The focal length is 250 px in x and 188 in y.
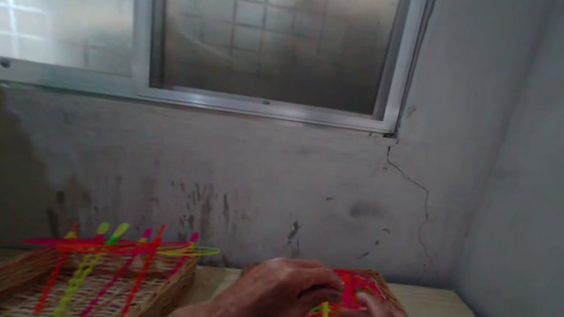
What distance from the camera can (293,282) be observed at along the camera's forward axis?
0.583 feet

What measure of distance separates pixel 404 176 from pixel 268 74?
1.726 ft

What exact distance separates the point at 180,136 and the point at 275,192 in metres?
0.29

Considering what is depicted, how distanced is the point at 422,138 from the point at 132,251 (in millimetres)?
743

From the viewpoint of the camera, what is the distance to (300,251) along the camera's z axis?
68.5 cm

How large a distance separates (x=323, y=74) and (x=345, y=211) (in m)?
0.51

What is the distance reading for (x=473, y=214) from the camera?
61.0 cm

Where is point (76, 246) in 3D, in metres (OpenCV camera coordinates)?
(-0.424, 0.255, 0.604)

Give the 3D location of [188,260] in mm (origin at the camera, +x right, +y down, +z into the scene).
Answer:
(-202, 300, 568)

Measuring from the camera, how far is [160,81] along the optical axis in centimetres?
81.0

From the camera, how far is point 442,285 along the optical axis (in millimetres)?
625

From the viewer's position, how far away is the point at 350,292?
1.456 ft

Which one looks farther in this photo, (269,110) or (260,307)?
(269,110)

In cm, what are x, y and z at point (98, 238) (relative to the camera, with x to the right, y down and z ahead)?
(-39.1, 24.0, 61.9)

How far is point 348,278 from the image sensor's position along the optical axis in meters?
0.49

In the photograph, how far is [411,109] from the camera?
2.048 ft

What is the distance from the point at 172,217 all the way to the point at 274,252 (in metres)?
0.30

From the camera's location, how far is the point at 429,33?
2.089 feet

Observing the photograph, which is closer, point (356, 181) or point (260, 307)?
point (260, 307)

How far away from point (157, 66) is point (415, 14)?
2.226ft
